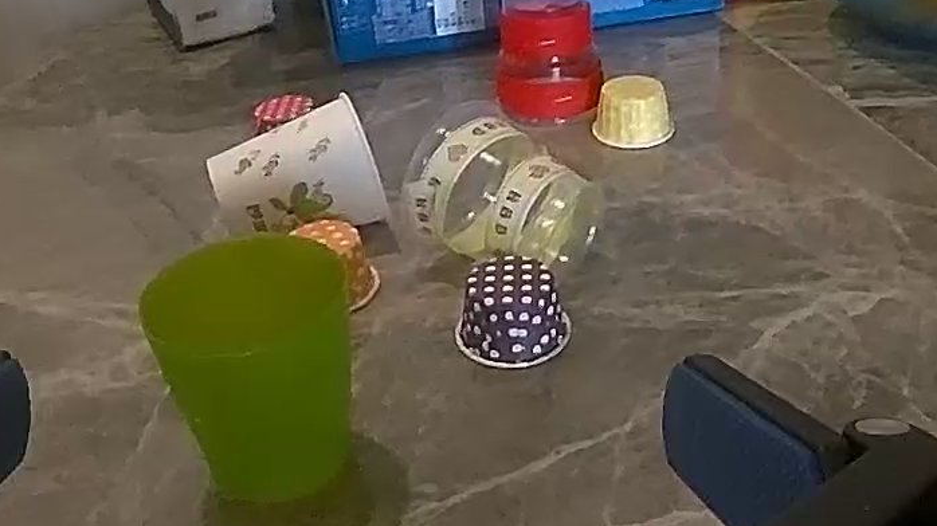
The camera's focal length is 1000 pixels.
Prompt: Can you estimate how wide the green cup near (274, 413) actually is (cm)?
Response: 6.3

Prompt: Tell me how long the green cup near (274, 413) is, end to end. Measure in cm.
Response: 9.8

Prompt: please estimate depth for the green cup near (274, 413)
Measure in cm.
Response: 32.9

